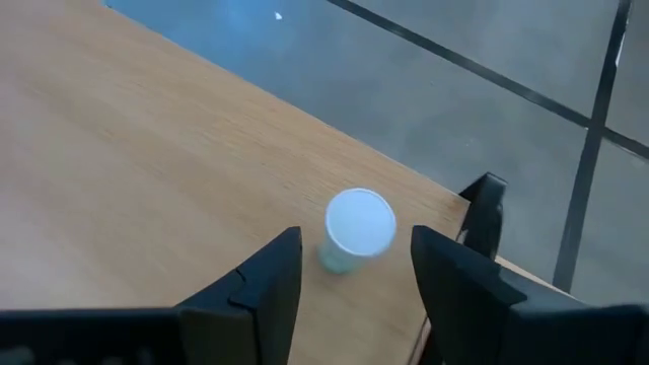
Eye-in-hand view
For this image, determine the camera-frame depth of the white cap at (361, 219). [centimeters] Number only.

12.3

